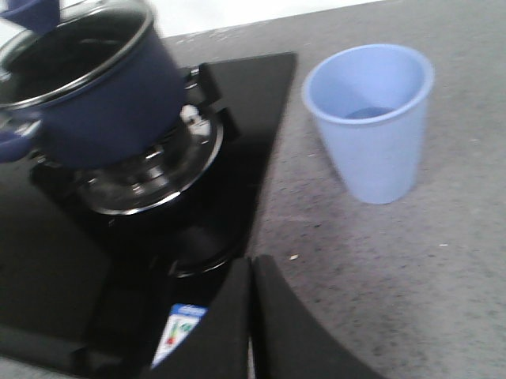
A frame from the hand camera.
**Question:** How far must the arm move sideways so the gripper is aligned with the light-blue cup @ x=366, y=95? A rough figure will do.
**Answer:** 9 cm to the right

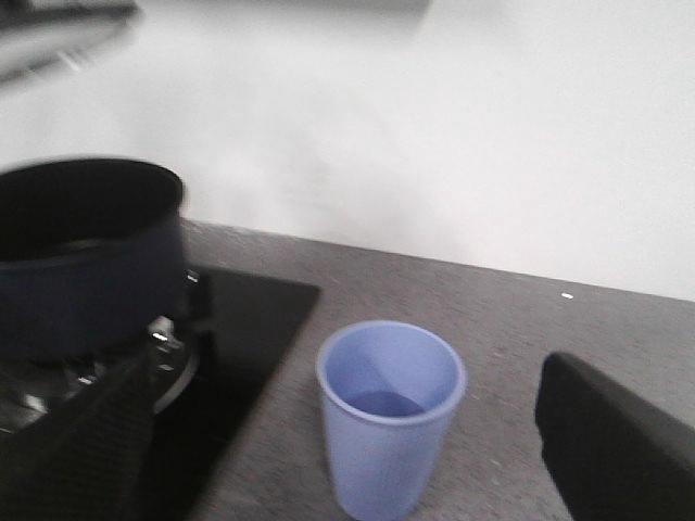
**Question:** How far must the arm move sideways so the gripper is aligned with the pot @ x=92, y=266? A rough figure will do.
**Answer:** 14 cm to the left

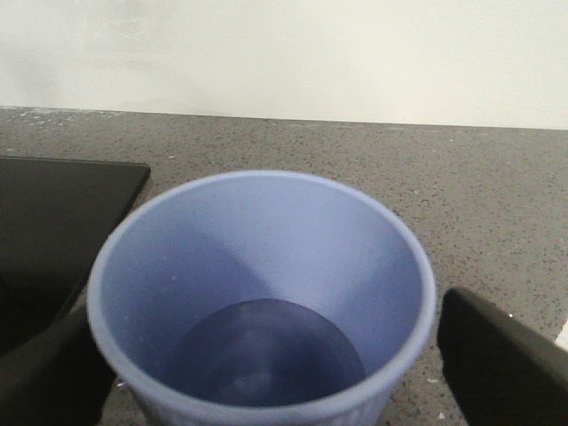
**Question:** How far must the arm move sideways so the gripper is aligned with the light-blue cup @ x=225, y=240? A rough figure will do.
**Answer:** 2 cm to the left

